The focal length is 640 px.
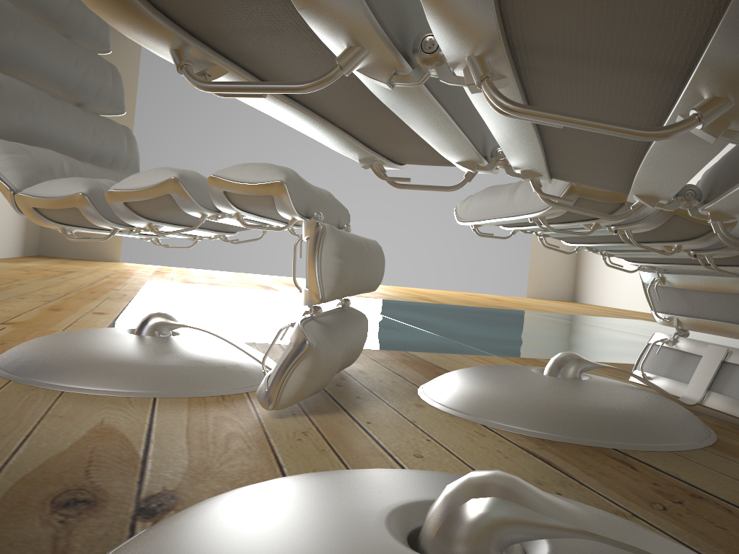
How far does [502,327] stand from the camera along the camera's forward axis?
2988 mm

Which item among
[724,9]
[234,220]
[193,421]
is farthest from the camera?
[234,220]

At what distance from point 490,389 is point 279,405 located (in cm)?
39

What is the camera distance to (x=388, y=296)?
4.89 m

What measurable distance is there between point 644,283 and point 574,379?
51cm

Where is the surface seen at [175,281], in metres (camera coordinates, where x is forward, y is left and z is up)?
(4.09, 1.24, -0.15)

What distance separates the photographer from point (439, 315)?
3.38m

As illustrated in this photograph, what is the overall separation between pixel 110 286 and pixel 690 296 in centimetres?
267

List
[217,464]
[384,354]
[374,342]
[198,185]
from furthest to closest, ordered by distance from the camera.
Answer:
[374,342] → [384,354] → [198,185] → [217,464]

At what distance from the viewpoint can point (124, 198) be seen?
99 cm

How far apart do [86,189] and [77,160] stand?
253 millimetres

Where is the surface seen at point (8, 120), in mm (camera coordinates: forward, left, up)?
(1095, 619, 236)

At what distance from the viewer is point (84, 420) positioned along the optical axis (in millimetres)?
852

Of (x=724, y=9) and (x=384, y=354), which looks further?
(x=384, y=354)

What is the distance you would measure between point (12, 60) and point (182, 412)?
0.75 m

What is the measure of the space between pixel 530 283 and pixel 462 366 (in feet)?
20.4

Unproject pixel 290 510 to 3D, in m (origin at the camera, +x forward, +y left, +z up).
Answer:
(0.48, 0.06, -0.19)

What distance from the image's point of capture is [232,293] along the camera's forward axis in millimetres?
3486

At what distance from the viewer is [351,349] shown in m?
1.22

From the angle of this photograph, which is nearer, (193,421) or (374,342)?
(193,421)

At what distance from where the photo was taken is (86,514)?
0.57 meters

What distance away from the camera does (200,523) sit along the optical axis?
18.5 inches

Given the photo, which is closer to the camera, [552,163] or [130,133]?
[552,163]
